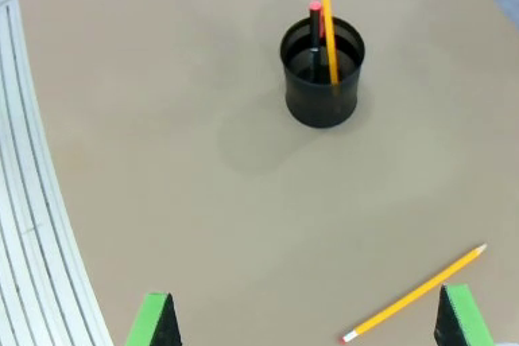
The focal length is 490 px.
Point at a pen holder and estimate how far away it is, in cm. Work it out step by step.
Position in the image: (321, 104)
Edge pixels: (322, 38), (322, 127)
Size in pixels = 127 - 38 = 89 px
Physical size ~ 9.7 cm
Depth = focal length * physical size / size in pixels = 490 * 9.7 / 89 = 53.4 cm
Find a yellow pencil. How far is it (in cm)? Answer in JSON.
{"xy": [378, 318], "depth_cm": 46.5}
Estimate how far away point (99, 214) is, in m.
0.517
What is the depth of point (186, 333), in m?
0.472
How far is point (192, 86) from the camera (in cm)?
56.8
